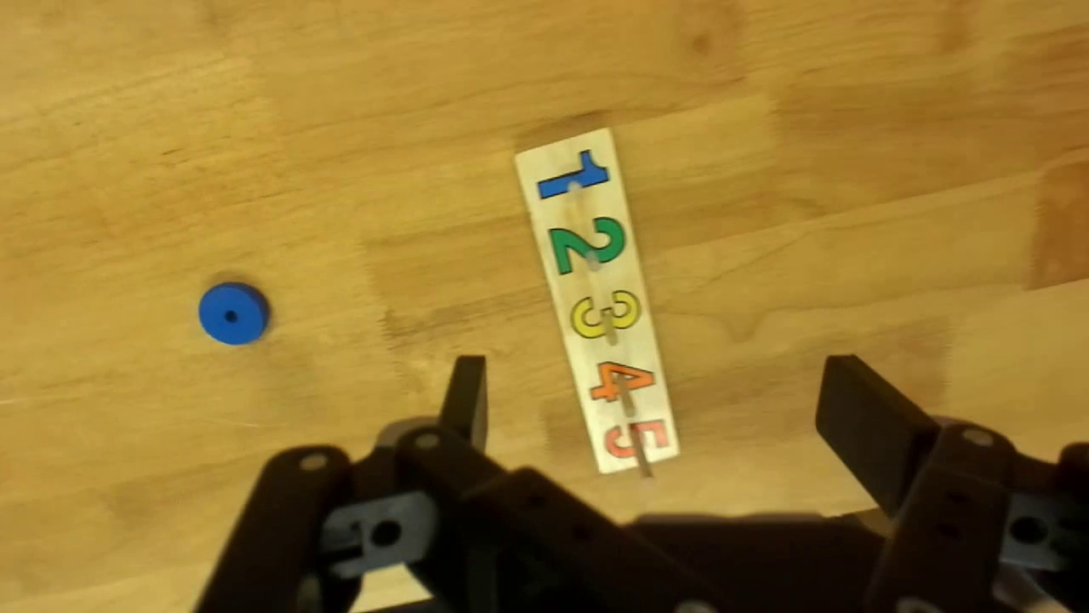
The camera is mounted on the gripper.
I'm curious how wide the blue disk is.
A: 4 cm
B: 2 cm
A
